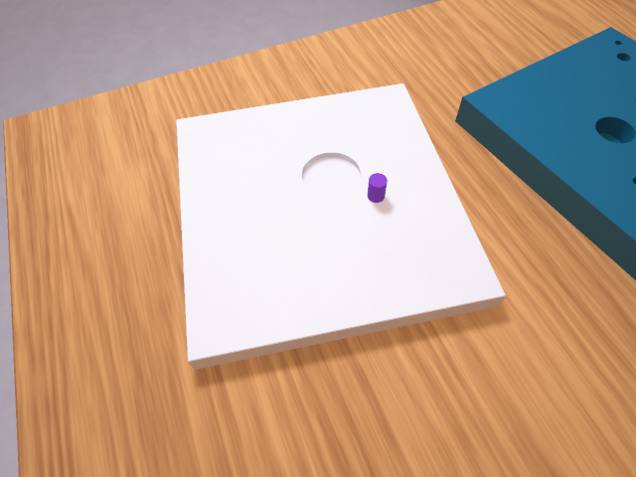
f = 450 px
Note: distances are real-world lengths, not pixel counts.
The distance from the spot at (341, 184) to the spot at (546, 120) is 148mm.
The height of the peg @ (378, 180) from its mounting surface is 16mm.
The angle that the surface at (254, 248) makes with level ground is 0°.
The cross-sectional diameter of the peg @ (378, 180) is 11mm.
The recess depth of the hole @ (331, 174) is 5mm.
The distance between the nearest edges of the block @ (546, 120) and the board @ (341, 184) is 31mm.
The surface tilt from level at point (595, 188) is 0°.
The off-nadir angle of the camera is 33°.
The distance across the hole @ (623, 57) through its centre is 10mm.
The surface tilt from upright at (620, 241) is 0°.
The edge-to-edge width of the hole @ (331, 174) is 40mm.
